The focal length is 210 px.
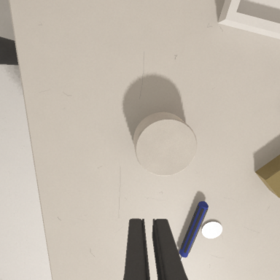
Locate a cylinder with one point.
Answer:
(164, 144)

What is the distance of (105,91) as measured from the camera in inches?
7.70

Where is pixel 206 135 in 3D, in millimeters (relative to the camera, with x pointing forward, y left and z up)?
(218, -67, 4)

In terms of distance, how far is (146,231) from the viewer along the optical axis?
252 millimetres

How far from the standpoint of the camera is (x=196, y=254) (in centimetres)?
26.9

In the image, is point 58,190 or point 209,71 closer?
point 209,71

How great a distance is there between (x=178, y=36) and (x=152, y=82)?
44mm

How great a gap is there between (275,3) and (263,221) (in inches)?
8.97

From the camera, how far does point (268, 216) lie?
257 millimetres

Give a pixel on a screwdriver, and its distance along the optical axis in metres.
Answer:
(193, 229), 0.242 metres

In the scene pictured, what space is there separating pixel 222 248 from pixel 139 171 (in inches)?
5.95

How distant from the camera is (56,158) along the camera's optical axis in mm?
213

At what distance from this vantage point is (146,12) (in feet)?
0.58

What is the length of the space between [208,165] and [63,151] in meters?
0.15

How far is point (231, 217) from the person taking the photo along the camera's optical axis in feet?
0.83

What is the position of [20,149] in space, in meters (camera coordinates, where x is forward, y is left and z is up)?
(1.042, 0.631, -0.048)

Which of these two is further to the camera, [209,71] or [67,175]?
[67,175]

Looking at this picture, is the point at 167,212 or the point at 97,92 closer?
the point at 97,92

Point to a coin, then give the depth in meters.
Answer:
[211,229], 0.255 meters

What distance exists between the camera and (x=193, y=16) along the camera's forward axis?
18.2cm
